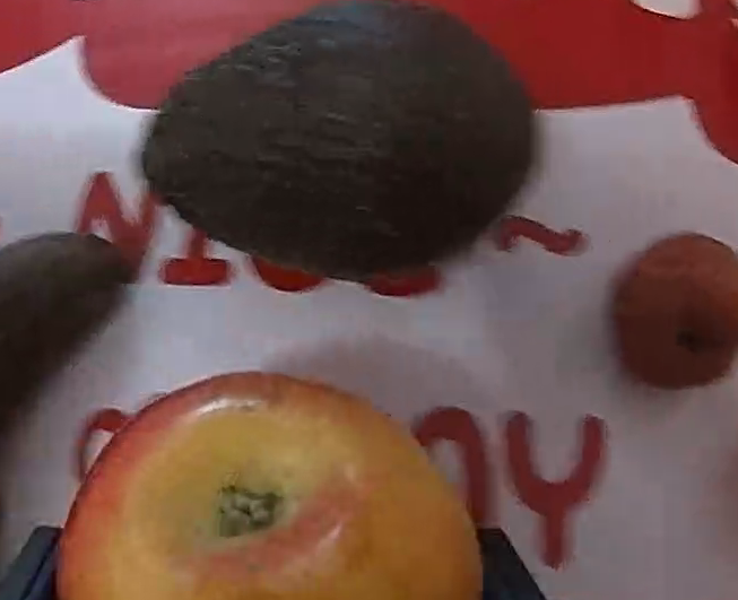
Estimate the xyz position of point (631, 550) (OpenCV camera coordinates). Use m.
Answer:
(0.057, 0.051, 0.132)

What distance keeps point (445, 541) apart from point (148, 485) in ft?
0.141

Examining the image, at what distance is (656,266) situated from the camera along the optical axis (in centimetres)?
12.8

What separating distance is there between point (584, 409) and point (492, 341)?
25 millimetres

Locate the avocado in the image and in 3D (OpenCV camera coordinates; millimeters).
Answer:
(340, 138), at (-4, -28, 117)

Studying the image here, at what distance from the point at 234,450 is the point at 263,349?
5.7cm

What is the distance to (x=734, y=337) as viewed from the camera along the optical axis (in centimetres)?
12.4

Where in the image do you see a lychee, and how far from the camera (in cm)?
[679, 311], 12.4 cm

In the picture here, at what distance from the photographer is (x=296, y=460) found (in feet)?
0.309

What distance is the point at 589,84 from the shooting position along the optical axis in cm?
17.4

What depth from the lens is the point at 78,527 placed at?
0.090m

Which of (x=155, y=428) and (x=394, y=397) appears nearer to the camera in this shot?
(x=155, y=428)

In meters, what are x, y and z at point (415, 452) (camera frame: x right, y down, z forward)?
(0.007, 0.023, 0.102)

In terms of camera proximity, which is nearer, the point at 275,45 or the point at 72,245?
the point at 275,45

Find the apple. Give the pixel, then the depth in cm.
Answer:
(272, 573), 8.2 cm

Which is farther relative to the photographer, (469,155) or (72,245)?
(72,245)

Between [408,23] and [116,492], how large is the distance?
9.3 centimetres

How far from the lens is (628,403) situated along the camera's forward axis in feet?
0.470

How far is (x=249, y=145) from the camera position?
4.79 inches

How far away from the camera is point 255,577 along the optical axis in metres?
0.082
